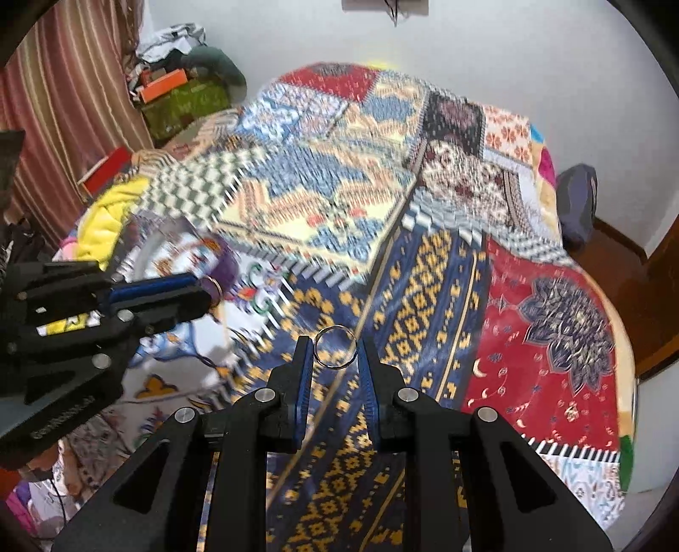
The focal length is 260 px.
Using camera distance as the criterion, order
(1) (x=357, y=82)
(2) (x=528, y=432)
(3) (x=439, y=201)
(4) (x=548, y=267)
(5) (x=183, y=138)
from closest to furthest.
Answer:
(2) (x=528, y=432) → (4) (x=548, y=267) → (3) (x=439, y=201) → (1) (x=357, y=82) → (5) (x=183, y=138)

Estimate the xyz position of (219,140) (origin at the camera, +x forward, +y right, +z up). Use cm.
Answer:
(45.4, -23.1, 29.1)

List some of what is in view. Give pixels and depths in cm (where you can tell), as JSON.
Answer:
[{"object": "larger thin silver-coloured metal ring", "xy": [335, 346]}, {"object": "tin", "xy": [187, 255], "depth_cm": 20.9}]

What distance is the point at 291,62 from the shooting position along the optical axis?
1071 mm

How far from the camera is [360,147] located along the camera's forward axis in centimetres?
39.1

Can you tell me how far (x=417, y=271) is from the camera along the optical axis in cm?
18.8

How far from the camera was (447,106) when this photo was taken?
0.459 meters

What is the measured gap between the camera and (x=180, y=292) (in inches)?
4.70

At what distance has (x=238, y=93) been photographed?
132.5cm

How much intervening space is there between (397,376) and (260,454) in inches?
2.16

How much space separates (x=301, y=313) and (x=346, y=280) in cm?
4.3

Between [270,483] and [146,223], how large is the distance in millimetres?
310

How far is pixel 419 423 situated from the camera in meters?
0.063

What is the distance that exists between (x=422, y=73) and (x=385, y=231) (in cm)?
125.1

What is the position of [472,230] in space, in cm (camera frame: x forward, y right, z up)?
(21.7, 13.2, 4.7)

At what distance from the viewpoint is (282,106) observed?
0.487 meters

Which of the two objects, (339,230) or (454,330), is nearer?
(454,330)

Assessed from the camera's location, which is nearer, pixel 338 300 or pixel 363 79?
pixel 338 300
